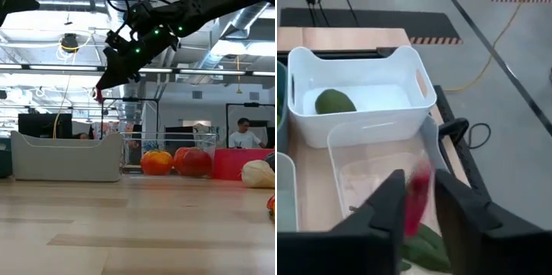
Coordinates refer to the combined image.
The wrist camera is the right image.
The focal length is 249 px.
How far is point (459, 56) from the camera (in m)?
2.13
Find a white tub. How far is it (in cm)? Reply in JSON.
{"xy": [363, 115], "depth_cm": 31.5}
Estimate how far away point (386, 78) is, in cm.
45.3
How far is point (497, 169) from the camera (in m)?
1.46
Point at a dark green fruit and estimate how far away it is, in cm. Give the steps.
Location: (336, 101)
Opposite edges: (315, 102), (350, 99)
Size in pixels = √((350 − 315)² + (102 − 99)²) = 35 px
True size ≈ 5.1 cm
Distance from the camera = focal length × true size / size in pixels = 249 × 5.1 / 35 = 36.3 cm
